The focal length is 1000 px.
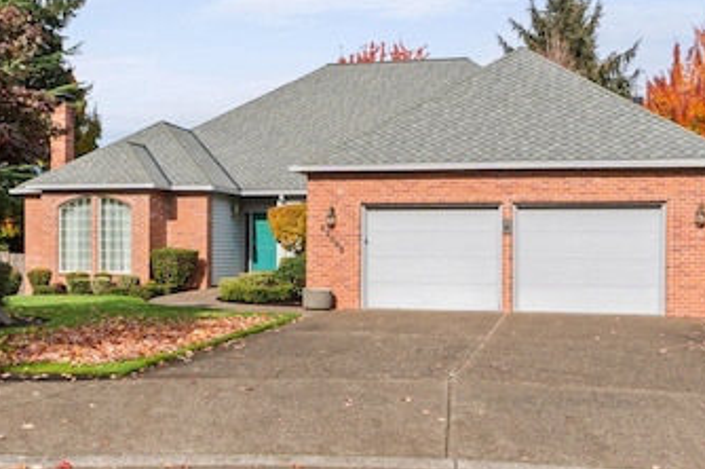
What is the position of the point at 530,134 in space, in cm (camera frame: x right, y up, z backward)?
(409, 230, -2272)

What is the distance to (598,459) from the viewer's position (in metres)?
9.54

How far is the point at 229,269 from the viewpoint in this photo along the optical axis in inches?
1231

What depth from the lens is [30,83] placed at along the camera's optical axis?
42.9m

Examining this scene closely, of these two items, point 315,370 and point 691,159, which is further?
point 691,159

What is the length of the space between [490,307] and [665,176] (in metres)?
4.72

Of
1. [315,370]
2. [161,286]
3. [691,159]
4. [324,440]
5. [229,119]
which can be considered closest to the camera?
[324,440]

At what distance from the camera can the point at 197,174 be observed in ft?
98.0

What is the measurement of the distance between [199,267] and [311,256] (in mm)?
7166

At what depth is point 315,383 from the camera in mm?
12454

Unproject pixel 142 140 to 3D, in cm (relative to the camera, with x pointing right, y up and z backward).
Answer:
(-674, 302, -3200)

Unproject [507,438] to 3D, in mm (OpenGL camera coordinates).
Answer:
(1555, -2030, -10168)

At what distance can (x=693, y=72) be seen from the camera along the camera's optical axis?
40.3m

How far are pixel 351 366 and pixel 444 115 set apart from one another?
1149 cm

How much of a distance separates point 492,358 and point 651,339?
152 inches

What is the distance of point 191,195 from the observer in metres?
29.6

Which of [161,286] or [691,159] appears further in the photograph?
[161,286]

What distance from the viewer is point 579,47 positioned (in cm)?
5104

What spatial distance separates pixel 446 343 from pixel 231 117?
20.4m

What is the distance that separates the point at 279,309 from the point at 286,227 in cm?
524

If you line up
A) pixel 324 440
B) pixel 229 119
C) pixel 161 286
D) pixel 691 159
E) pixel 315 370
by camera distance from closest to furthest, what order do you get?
pixel 324 440 < pixel 315 370 < pixel 691 159 < pixel 161 286 < pixel 229 119

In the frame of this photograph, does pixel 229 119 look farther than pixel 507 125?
Yes

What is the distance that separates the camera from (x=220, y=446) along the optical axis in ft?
32.8
